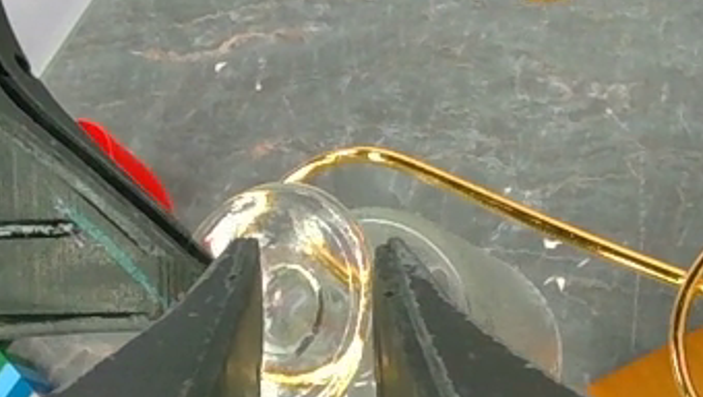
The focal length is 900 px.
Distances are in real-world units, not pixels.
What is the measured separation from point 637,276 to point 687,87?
0.121 metres

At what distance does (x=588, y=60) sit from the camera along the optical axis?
0.572 metres

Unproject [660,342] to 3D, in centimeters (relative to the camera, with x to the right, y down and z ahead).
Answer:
(16.5, 7.6, 48.5)

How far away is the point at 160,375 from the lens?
0.292 ft

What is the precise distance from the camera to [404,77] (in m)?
0.629

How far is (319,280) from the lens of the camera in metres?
0.189

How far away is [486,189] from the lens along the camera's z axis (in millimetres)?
541

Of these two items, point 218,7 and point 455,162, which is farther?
point 218,7

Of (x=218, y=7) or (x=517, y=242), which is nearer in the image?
(x=517, y=242)

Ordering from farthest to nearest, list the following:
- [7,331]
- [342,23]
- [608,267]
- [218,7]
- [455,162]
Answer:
[218,7] → [342,23] → [455,162] → [608,267] → [7,331]

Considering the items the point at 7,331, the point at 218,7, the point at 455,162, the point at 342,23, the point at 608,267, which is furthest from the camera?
the point at 218,7

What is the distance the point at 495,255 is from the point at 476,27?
0.171 metres

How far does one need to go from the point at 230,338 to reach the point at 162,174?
60.4 centimetres

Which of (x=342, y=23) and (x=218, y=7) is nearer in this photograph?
(x=342, y=23)

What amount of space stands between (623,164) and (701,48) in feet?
0.288

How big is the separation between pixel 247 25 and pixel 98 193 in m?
0.540

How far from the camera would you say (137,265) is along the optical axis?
0.198 meters

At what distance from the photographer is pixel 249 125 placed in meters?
0.673

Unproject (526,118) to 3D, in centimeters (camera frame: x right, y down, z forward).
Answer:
(11.1, -5.1, 57.4)

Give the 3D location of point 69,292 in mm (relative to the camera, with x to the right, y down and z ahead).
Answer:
(-63, 21, 200)

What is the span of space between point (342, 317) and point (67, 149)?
7.6cm

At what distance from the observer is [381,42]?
25.61 inches

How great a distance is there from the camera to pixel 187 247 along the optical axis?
0.206 metres
